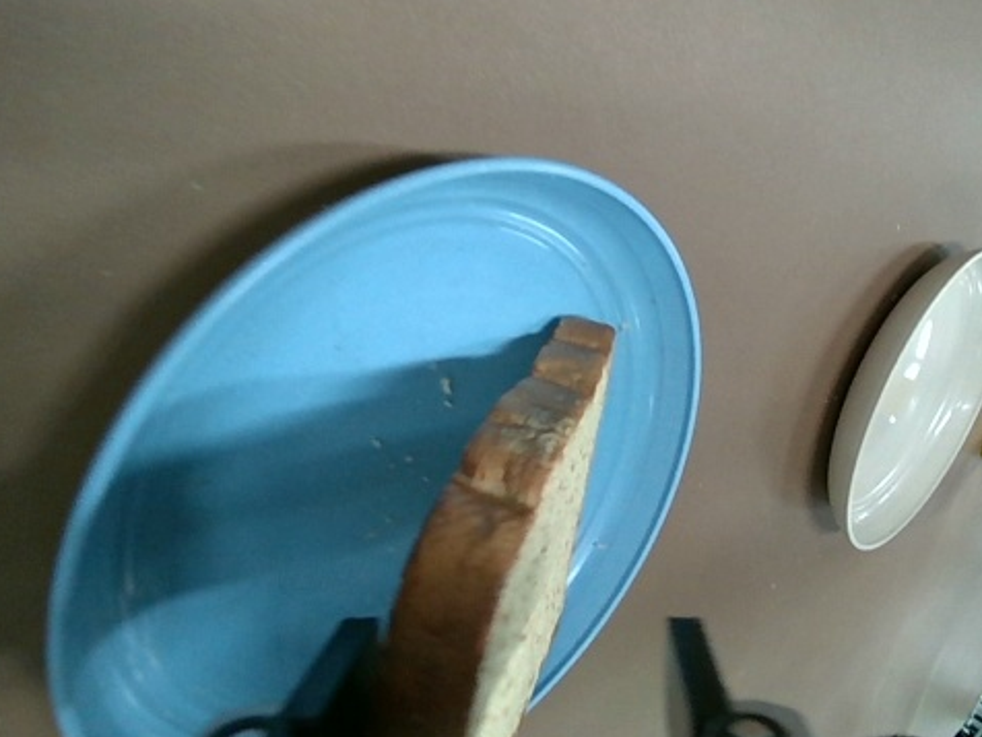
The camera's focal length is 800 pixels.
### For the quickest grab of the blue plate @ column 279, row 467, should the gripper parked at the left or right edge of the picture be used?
Left

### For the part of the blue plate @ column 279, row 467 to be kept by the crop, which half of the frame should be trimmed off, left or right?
Right

